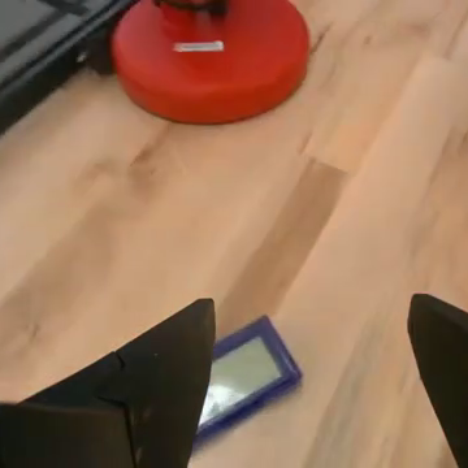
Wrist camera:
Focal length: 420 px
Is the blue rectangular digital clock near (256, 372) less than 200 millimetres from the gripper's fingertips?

yes

